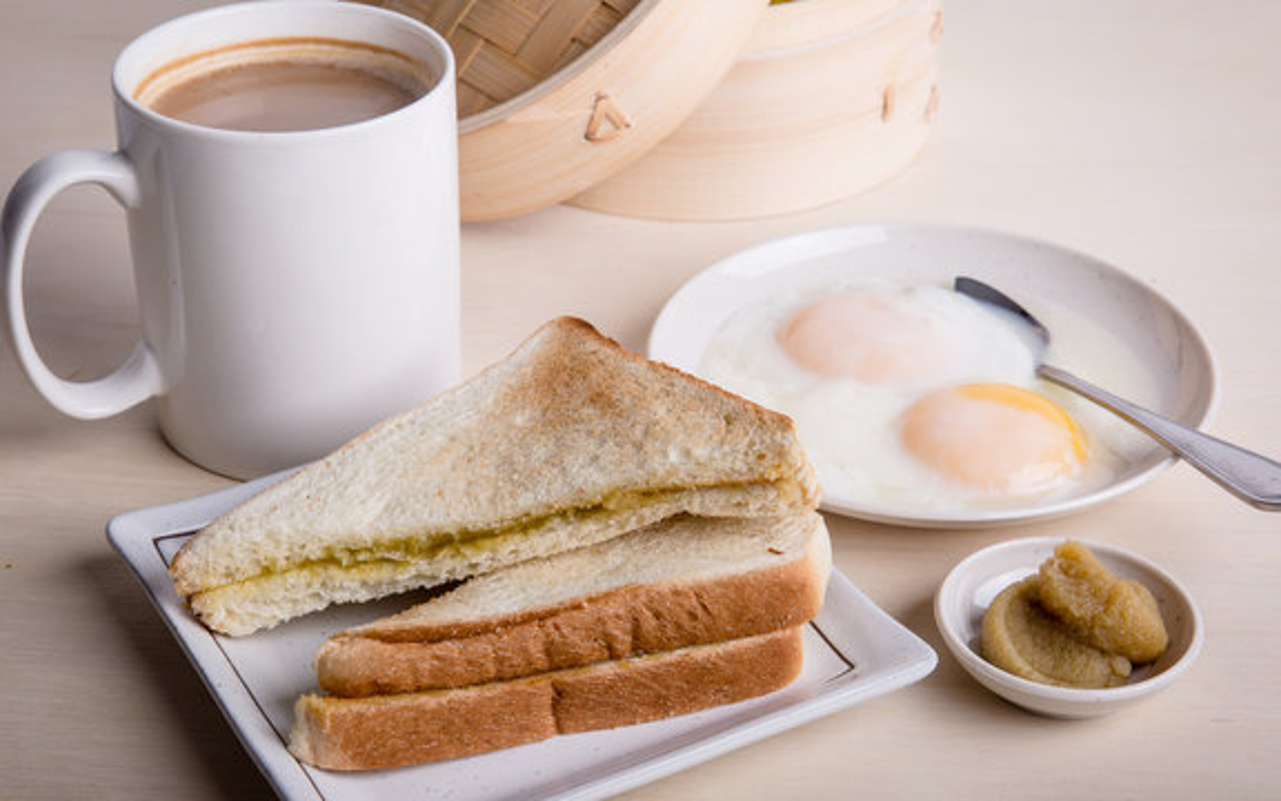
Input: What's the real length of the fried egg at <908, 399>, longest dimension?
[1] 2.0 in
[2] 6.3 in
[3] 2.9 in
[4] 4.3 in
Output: [4]
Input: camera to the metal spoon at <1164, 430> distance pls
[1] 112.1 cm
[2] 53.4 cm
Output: [2]
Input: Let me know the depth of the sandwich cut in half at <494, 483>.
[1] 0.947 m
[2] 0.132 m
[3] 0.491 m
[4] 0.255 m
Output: [3]
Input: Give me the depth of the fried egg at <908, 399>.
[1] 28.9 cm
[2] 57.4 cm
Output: [2]
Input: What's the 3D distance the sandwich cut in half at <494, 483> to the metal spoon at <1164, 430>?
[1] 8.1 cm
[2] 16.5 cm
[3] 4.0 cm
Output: [2]
